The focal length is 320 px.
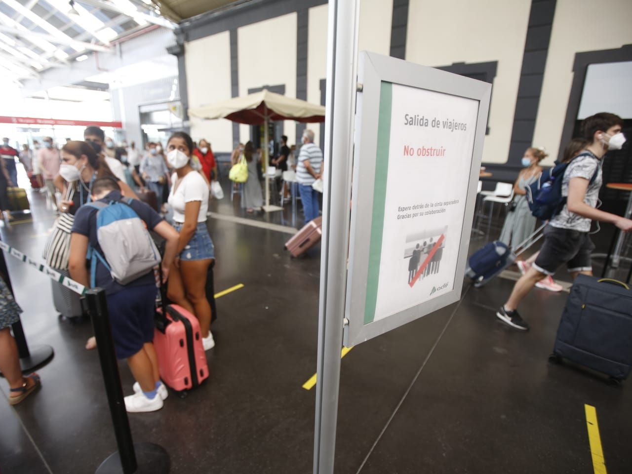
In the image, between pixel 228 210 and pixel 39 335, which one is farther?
pixel 228 210

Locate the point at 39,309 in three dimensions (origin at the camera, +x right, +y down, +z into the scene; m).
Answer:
(-2.80, 0.74, 3.16)

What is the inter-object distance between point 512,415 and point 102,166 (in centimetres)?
332

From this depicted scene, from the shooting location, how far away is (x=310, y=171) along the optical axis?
573cm

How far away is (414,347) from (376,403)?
30.4 inches

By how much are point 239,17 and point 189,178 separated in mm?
12122

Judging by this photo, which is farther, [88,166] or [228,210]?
[228,210]

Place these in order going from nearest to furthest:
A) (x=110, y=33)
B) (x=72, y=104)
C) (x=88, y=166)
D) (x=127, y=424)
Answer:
(x=127, y=424)
(x=88, y=166)
(x=110, y=33)
(x=72, y=104)

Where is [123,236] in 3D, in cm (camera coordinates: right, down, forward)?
(-96, 0, 158)

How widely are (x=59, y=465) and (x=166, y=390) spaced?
1.98 feet

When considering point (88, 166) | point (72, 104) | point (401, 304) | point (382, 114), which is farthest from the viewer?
point (72, 104)

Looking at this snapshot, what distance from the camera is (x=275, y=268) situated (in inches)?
172

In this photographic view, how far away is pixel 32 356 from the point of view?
2433mm

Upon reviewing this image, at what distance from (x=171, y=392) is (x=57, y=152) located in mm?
8667

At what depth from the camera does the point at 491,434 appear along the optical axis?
6.17 feet

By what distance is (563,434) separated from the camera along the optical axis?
74.6 inches

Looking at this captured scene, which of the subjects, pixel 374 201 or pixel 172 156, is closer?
pixel 374 201

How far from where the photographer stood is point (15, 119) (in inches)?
412

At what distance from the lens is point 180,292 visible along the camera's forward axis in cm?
244

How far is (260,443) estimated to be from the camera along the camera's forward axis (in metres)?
1.79

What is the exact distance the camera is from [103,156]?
8.86 feet

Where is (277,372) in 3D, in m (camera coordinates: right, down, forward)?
(-0.29, 1.01, 2.37)

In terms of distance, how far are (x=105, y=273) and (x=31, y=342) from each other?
1759 mm
